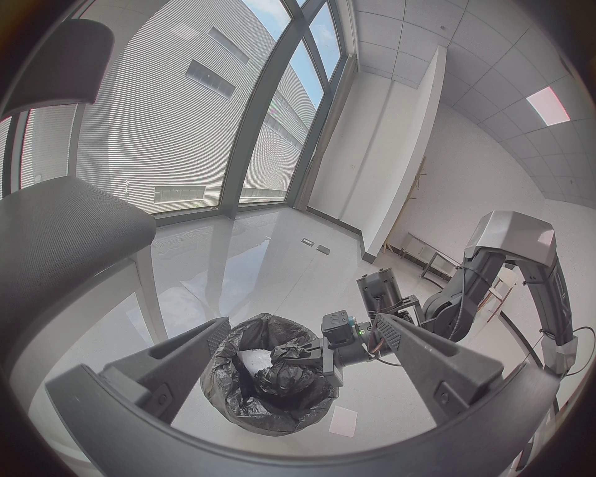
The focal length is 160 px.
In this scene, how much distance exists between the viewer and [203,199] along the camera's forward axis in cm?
116.7

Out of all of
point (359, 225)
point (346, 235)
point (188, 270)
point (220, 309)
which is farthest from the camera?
point (359, 225)

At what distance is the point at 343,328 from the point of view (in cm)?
18.5

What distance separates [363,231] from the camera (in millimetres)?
2397

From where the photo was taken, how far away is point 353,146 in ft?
7.946

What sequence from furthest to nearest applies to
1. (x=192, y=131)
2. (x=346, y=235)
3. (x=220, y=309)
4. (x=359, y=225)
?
(x=359, y=225) → (x=346, y=235) → (x=192, y=131) → (x=220, y=309)

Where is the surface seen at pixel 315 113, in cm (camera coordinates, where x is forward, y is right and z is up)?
(217.4, 28.0, 202.6)

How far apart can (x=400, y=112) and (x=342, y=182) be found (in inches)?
63.85

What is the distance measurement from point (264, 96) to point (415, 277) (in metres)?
2.587

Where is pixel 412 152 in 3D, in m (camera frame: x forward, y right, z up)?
(1.267, 1.136, 0.872)

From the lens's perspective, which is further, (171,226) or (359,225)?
(359,225)

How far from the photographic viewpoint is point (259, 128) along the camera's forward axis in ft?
3.705

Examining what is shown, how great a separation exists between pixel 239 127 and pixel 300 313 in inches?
56.08

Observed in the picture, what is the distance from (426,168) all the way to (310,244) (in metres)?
2.298

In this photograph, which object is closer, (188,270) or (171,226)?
(188,270)

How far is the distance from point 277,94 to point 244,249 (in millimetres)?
1529

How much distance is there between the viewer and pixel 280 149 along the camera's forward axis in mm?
1840

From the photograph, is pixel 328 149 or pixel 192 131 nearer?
pixel 192 131

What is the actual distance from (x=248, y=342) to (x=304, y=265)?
0.837 meters

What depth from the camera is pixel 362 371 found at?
49.3 cm

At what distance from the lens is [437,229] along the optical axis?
2176mm

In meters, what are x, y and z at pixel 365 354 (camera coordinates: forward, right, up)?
(0.187, 0.096, -0.163)

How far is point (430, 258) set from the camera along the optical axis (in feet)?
7.254
